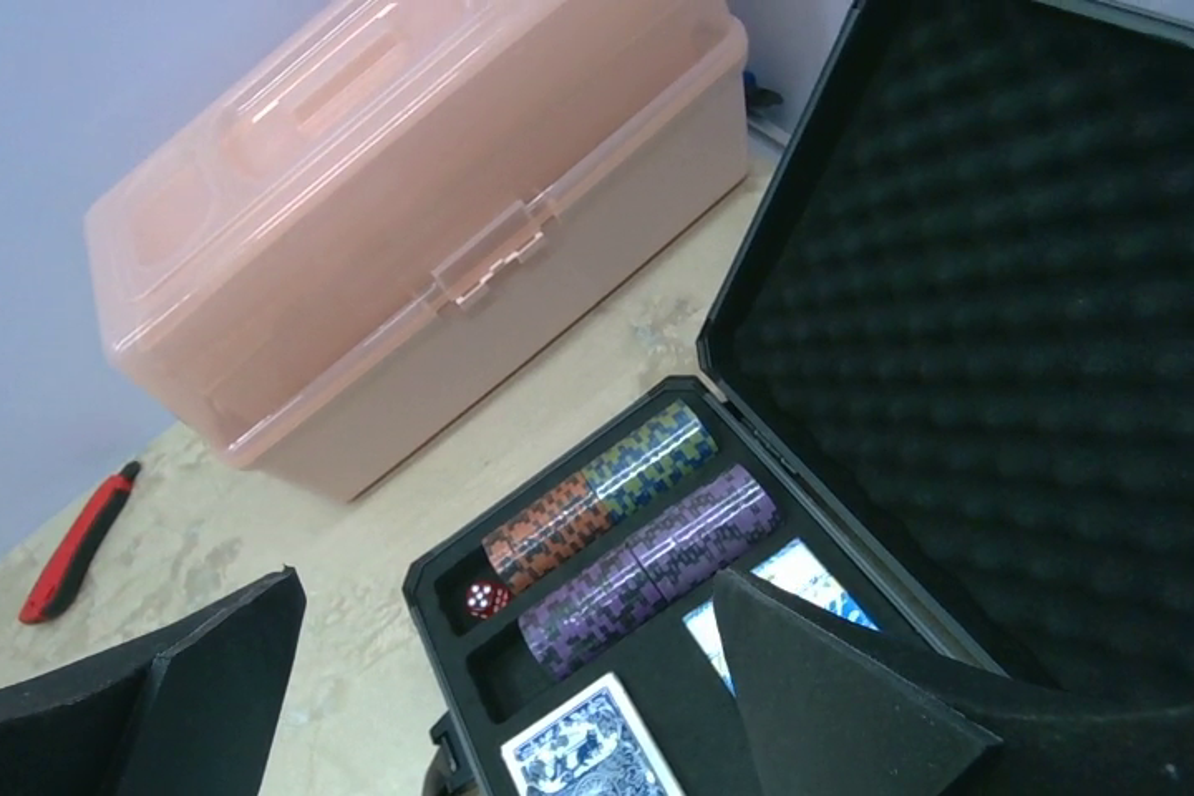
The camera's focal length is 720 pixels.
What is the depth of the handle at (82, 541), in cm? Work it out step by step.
Real span ~ 15.2 cm
Opposite edges: (37, 622), (127, 464)
Span in pixels = sqrt((127 - 37)**2 + (622 - 464)**2) = 182 px
Distance from the camera = focal length * real span / span in pixels = 720 * 15.2 / 182 = 60.1 cm
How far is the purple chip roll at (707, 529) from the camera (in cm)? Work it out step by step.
Real span ~ 6.7 cm
Opposite edges: (648, 574), (762, 488)
Span in pixels = sqrt((762 - 648)**2 + (574 - 488)**2) = 143 px
Distance from the camera = focal length * real span / span in pixels = 720 * 6.7 / 143 = 33.7 cm
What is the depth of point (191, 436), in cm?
67.1
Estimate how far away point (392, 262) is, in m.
0.420
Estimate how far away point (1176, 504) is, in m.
0.236
